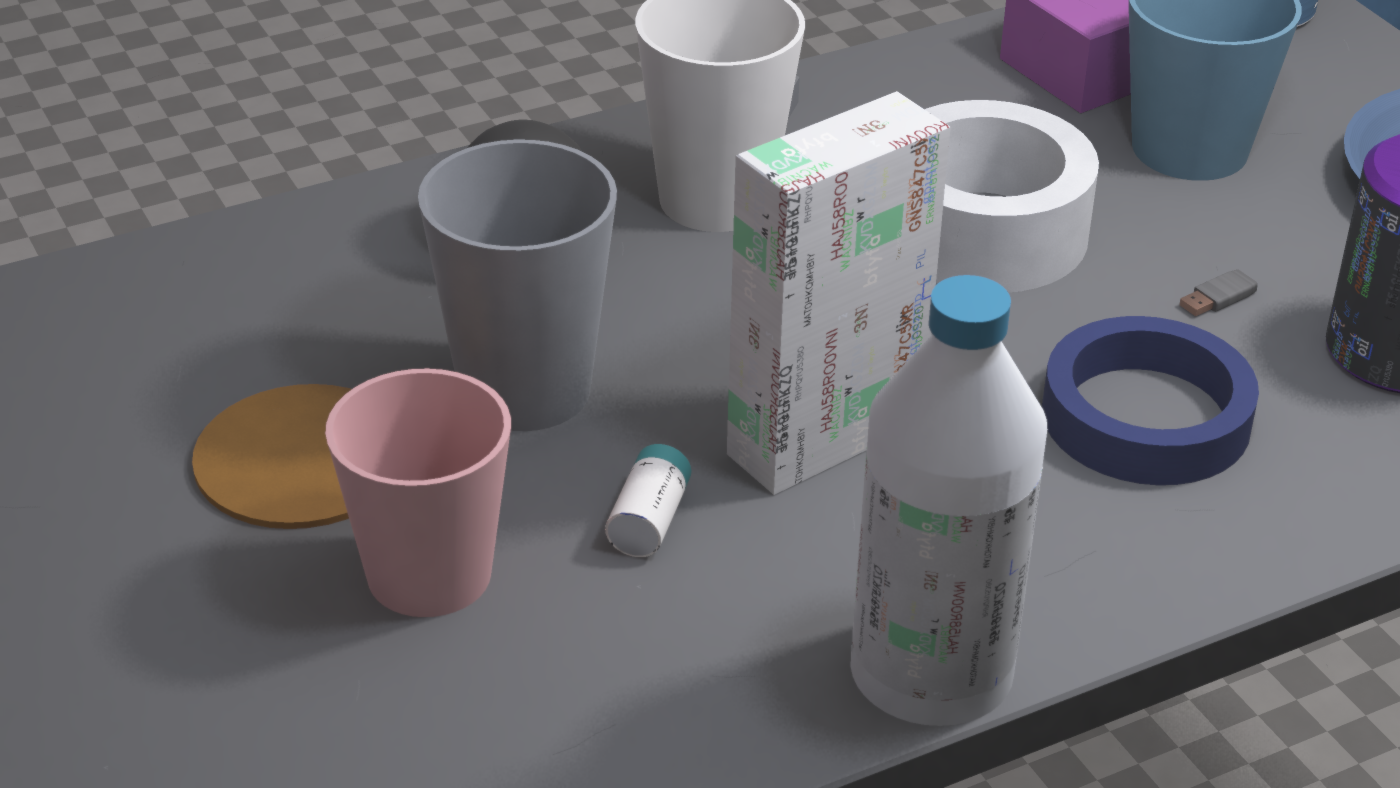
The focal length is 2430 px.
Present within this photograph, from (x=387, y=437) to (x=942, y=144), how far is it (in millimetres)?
274

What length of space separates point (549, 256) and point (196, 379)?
212 millimetres

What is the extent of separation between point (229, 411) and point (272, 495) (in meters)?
0.07

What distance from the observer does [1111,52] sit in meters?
1.37

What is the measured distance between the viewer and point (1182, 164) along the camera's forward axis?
4.355 ft

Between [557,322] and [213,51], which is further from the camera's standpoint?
[213,51]

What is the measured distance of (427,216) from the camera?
3.585 ft

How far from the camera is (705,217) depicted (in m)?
1.28

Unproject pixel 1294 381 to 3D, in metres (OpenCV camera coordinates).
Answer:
(0.292, -0.006, 1.195)

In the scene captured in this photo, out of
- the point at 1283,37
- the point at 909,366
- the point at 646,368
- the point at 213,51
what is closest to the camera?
the point at 909,366

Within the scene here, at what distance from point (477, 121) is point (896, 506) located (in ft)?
6.08

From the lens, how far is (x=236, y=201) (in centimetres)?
260.3

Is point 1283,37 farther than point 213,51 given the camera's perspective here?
No

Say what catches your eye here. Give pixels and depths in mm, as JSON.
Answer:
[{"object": "cup", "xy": [714, 95], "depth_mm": 1223}]

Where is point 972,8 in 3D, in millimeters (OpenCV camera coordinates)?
(331, -468, 2954)

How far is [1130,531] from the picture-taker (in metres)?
1.11

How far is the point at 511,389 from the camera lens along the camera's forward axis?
113.5cm

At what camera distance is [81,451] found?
113.8cm
